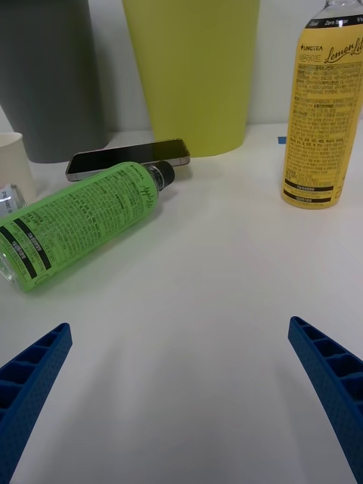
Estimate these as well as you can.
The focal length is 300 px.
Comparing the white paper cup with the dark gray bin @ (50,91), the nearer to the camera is the white paper cup.
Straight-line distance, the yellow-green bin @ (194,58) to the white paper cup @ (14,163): 27 centimeters.
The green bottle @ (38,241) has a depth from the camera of 24 centimeters.
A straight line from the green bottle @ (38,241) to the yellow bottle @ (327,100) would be 27 centimeters long.
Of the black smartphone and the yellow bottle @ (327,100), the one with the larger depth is the black smartphone.
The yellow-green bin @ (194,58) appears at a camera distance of 39 centimeters.
